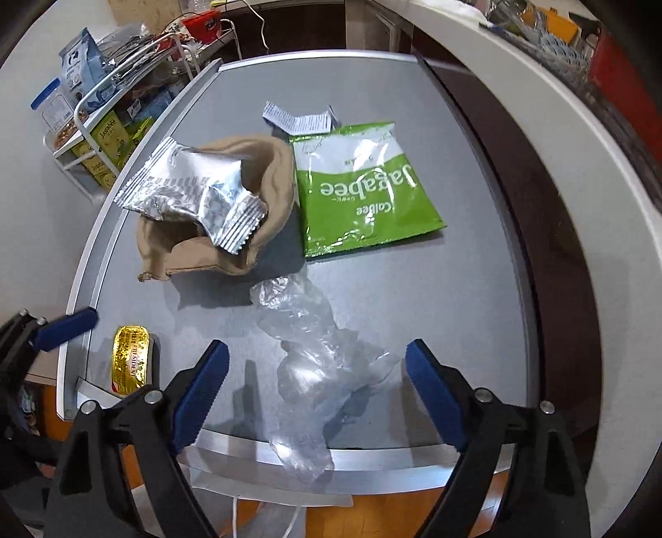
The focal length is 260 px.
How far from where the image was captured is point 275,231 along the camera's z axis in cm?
12.5

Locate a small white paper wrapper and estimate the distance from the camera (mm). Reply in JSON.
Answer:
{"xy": [302, 120], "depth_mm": 217}

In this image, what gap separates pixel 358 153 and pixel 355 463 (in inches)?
8.02

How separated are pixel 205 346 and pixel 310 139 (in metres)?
0.177

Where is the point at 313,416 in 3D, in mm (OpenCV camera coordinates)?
(-2, 63, 105)

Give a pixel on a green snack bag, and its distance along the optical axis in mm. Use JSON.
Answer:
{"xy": [364, 195], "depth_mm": 167}

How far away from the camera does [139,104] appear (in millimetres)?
479

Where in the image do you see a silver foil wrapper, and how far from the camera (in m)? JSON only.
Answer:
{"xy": [190, 195], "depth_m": 0.121}

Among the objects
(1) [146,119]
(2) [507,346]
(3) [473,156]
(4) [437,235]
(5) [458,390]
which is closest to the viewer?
(5) [458,390]

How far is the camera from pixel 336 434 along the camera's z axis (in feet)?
0.402

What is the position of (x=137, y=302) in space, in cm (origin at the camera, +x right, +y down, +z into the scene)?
(-14.1, 1.8, 16.2)

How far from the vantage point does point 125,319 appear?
6.19 inches

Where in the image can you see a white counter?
(559,137)

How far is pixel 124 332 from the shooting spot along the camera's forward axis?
0.452ft

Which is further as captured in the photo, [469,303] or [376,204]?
[376,204]

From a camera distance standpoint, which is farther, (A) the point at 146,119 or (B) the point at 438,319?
(A) the point at 146,119

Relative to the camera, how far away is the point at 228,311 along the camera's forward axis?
0.507ft

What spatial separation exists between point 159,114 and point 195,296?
74.2cm

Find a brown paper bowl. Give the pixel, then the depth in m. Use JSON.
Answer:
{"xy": [265, 178], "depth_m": 0.138}

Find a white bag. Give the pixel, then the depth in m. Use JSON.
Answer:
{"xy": [265, 488], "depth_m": 0.106}

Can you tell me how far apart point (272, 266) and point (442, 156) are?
18.0cm

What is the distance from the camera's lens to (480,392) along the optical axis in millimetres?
67

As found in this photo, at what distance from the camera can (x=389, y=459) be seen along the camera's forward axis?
11.1 cm
